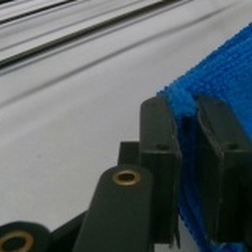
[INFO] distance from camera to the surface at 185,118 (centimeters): 9.2
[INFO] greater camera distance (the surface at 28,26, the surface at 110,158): surface at 28,26
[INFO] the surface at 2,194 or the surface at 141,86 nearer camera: surface at 2,194
